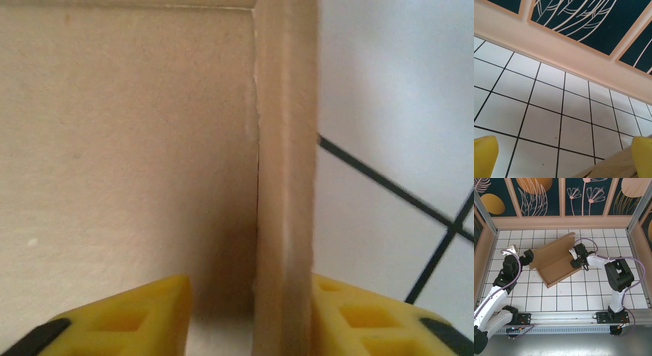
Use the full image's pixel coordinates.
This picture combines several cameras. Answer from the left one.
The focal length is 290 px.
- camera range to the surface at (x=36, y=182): 0.109 m
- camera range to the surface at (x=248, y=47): 0.110 m
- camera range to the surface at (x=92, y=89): 0.109 m
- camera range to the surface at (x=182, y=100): 0.110 m
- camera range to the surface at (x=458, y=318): 0.113 m
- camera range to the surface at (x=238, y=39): 0.110 m
